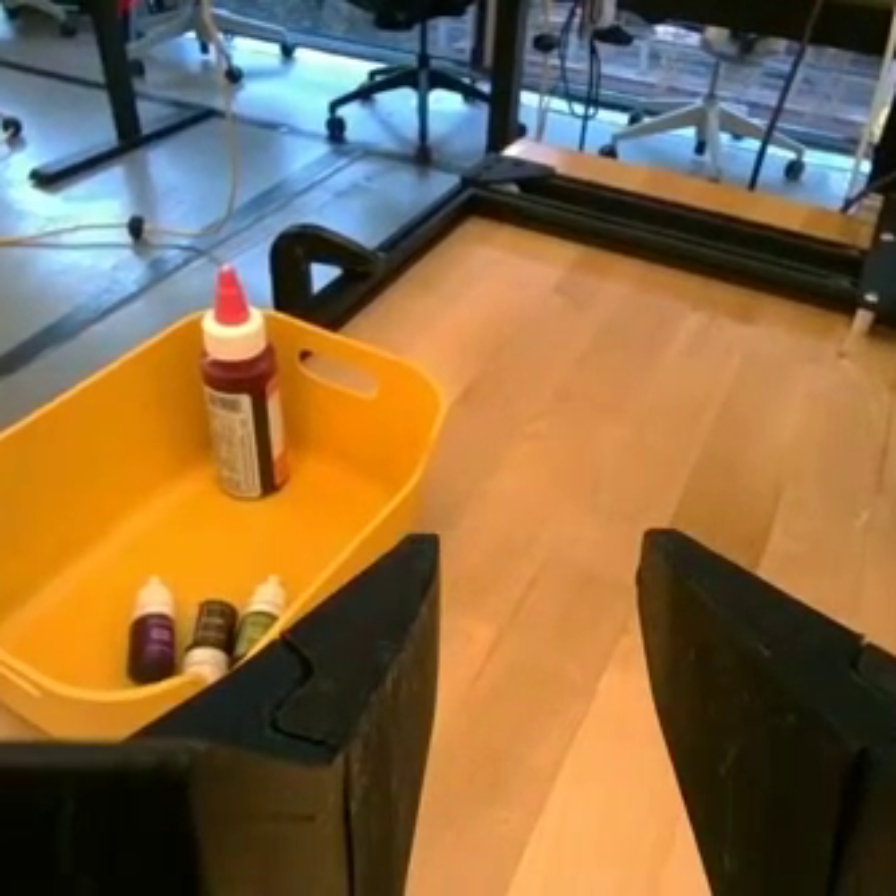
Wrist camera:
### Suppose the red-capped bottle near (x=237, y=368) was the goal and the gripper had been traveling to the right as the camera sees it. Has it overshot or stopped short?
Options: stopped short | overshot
overshot

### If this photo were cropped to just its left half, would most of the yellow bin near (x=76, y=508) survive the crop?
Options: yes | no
yes

